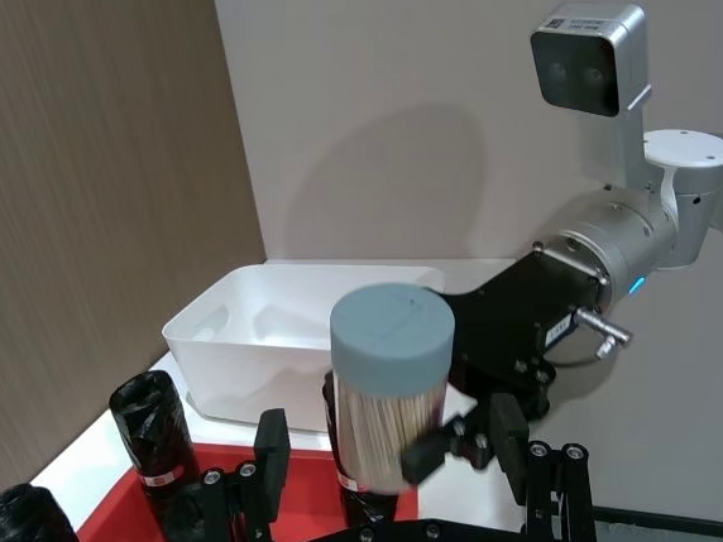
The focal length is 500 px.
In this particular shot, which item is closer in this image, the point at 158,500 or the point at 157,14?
the point at 158,500

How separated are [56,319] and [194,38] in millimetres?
488

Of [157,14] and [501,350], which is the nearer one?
[501,350]

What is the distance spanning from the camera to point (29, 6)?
20.27 inches

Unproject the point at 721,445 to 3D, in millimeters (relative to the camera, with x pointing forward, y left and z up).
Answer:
(960, -699, -339)

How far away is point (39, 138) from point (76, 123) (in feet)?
0.184

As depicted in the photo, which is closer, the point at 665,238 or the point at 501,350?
the point at 501,350

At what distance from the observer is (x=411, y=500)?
0.357 meters

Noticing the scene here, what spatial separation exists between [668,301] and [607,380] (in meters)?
0.197

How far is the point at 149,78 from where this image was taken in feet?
2.259

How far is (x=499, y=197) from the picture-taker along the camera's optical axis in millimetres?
858

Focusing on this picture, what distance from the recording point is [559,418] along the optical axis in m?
1.024

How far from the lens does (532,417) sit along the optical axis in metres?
0.224

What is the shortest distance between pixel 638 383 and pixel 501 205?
0.445m

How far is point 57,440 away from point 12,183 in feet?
0.930

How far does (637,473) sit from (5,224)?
1173mm

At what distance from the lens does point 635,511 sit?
42.44 inches

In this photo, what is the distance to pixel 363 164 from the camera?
2.928ft

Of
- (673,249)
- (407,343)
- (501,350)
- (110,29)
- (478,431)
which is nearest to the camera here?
(407,343)

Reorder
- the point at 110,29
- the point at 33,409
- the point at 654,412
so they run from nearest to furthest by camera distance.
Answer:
the point at 33,409
the point at 110,29
the point at 654,412

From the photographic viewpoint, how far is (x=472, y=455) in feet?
0.674

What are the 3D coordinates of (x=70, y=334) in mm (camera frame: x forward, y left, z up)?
(573, 333, -72)

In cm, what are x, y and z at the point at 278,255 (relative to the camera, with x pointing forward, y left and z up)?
(101.8, 16.8, 3.1)
